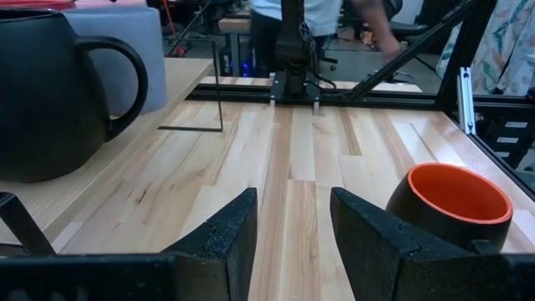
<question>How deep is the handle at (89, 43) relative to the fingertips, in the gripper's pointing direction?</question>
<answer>Still 10.3 centimeters.</answer>
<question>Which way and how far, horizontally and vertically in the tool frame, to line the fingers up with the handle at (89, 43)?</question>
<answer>It's 13.5 centimeters left and 6.4 centimeters up in the gripper's frame.</answer>
